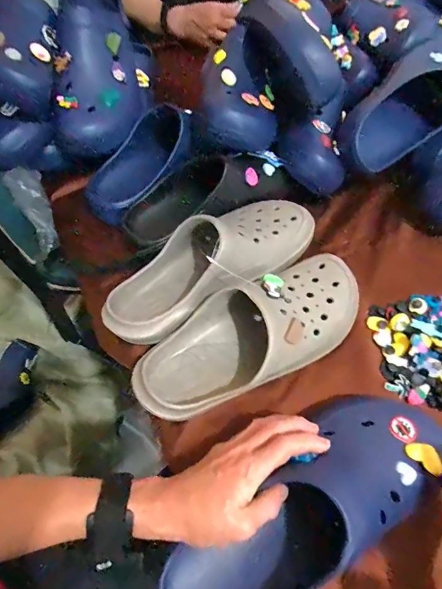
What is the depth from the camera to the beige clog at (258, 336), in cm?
42.4
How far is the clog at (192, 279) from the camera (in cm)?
47.2
